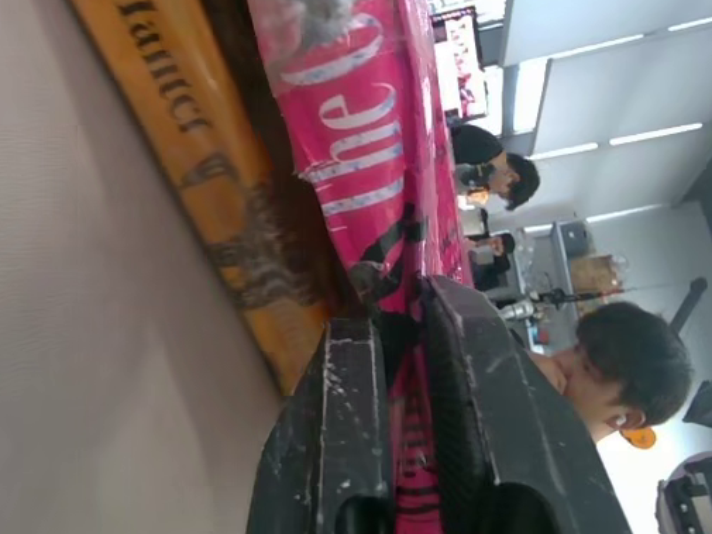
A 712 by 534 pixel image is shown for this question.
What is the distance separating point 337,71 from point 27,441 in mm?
73

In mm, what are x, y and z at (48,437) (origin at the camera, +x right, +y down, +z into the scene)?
(-48, 26, 84)

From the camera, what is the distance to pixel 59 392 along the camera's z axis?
87mm

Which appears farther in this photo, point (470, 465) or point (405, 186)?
point (405, 186)

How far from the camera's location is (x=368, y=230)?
91 millimetres

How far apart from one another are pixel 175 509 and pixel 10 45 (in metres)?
0.090

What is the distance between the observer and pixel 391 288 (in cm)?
9.1

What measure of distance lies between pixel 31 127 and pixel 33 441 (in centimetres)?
5.1

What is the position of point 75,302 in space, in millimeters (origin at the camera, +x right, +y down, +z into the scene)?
(-48, 6, 95)

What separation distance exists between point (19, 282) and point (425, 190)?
6.6 centimetres

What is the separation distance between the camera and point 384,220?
9.0 centimetres

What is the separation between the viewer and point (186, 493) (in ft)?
0.372

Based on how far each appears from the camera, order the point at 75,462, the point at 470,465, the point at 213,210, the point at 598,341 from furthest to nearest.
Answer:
the point at 598,341
the point at 213,210
the point at 75,462
the point at 470,465

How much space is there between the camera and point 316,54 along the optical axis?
87mm

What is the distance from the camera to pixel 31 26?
9.7 cm

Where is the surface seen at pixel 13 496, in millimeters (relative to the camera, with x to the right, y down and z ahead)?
(-49, 33, 76)

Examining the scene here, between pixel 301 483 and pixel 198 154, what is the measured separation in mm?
81

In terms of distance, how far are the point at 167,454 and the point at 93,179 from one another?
56mm

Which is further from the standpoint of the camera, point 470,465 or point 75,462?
point 75,462

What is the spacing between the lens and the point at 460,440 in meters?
0.065

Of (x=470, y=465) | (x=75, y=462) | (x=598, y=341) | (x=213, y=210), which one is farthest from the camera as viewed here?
(x=598, y=341)

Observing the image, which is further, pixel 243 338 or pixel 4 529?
pixel 243 338

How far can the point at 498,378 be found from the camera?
0.226 ft
